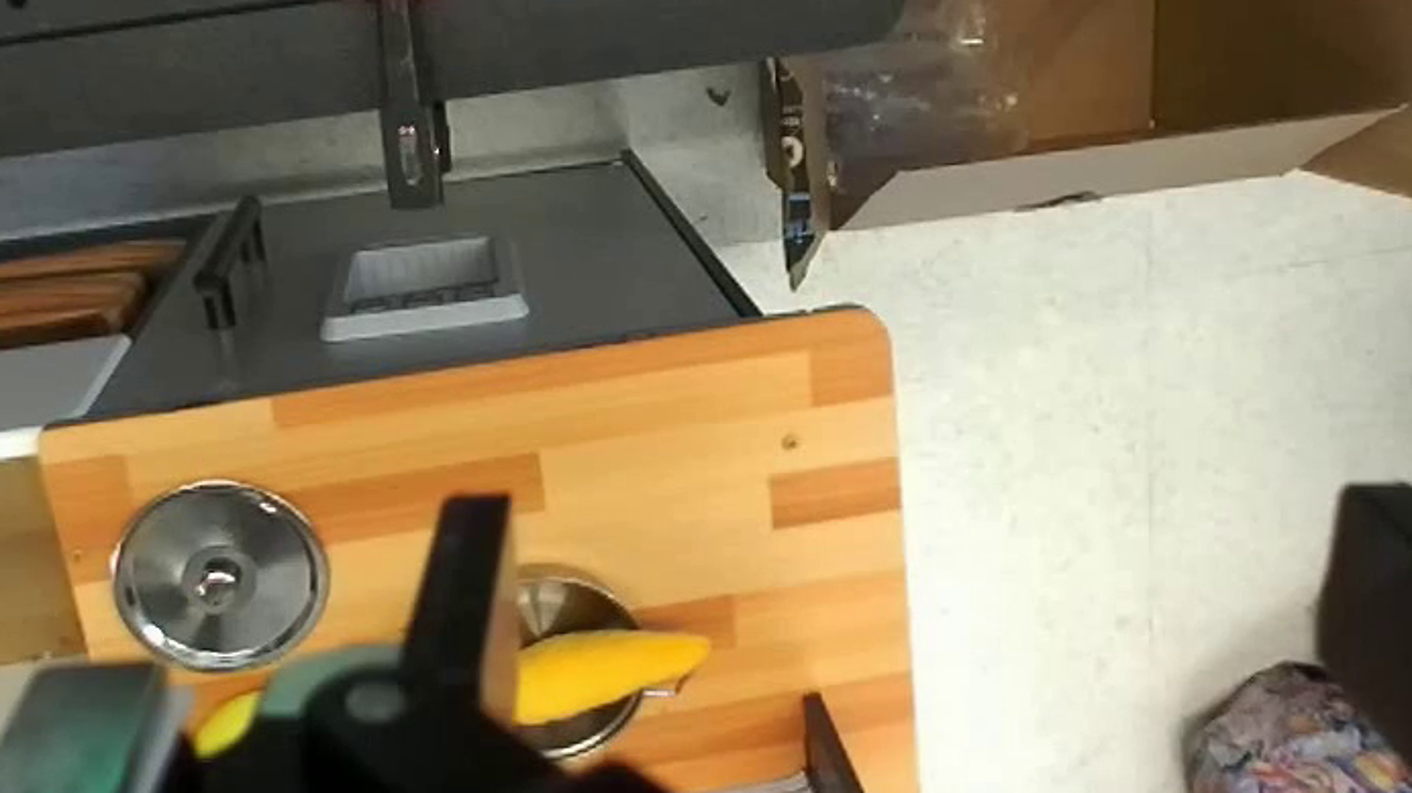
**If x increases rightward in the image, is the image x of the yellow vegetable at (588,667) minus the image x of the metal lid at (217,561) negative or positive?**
positive

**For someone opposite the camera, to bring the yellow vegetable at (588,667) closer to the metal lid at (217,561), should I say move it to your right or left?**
right

